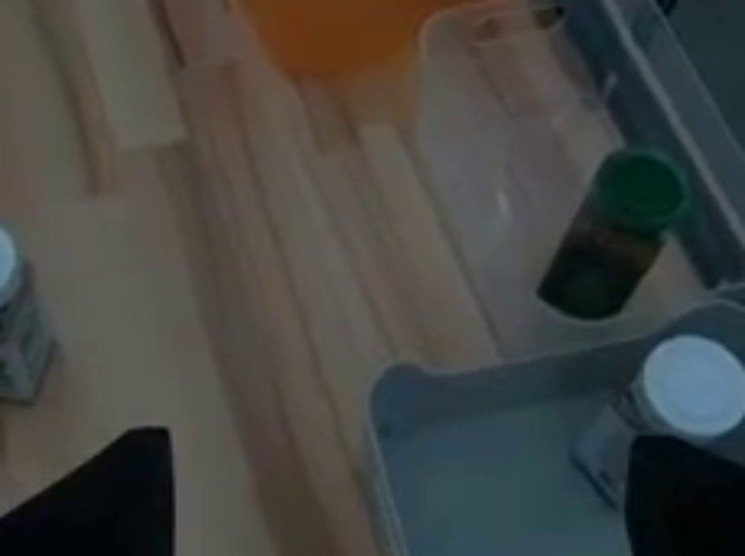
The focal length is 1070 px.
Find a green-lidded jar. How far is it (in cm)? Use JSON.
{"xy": [639, 199], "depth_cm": 48.2}
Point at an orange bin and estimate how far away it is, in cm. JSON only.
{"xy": [333, 8], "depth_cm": 65.9}
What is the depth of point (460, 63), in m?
0.66
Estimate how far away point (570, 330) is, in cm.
57.5
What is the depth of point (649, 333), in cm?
50.5
